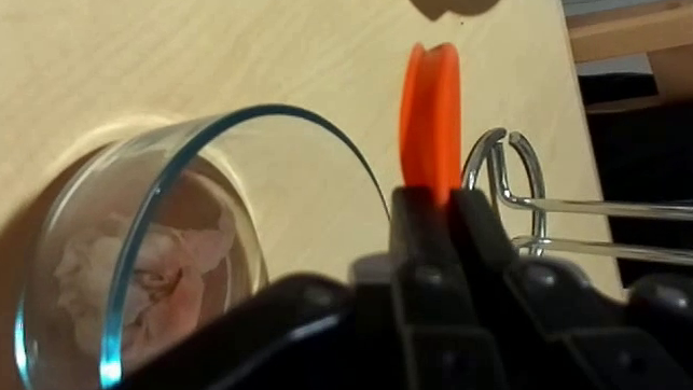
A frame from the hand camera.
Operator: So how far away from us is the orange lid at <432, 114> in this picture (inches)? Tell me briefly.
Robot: The distance between the lens and the orange lid at <432, 114> is 6.7 in.
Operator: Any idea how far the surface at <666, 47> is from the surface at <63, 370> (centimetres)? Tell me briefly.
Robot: Measured in 3D, the distance from the surface at <666, 47> to the surface at <63, 370> is 60.9 cm.
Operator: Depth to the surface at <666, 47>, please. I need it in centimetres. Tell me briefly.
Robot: The depth of the surface at <666, 47> is 71.2 cm.
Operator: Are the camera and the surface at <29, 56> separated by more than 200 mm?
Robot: yep
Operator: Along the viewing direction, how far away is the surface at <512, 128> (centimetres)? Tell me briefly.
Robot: The depth of the surface at <512, 128> is 61.1 cm.
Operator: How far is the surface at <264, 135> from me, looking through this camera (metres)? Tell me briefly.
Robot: The depth of the surface at <264, 135> is 0.315 m.
